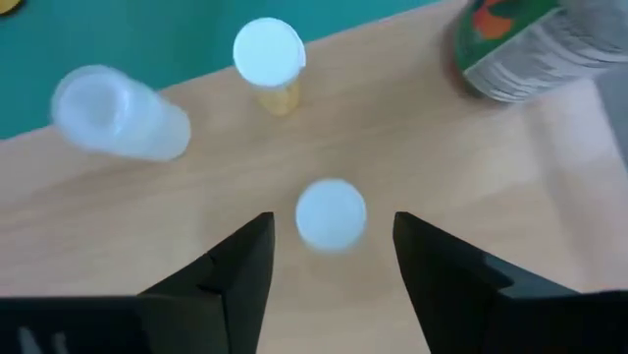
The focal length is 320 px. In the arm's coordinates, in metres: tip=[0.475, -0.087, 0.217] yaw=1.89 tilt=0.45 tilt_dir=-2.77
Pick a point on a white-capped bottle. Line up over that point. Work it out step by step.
White-capped bottle: at (330, 213)
Spot straight below the gripper: (343, 228)
Offset right in the image ~ -0.004 m
Offset up in the image ~ 0.006 m
Image right, in the arm's axes = (cos(yaw), sin(yaw)) = (cos(1.89), sin(1.89)) = (-0.314, 0.949)
Image up, in the arm's axes = (-sin(yaw), cos(yaw)) = (-0.949, -0.314)
Move = offset right * image right + offset up * image up = -0.004 * (-0.314, 0.949) + 0.006 * (-0.949, -0.314) = (-0.004, -0.006) m
New position = tip + move = (0.475, -0.087) + (-0.004, -0.006) = (0.471, -0.093) m
Length of the move = sqrt((-0.004)**2 + (-0.006)**2) = 0.007 m
Lined up before moving (within 0.02 m)? 0.007 < 0.02, so yes
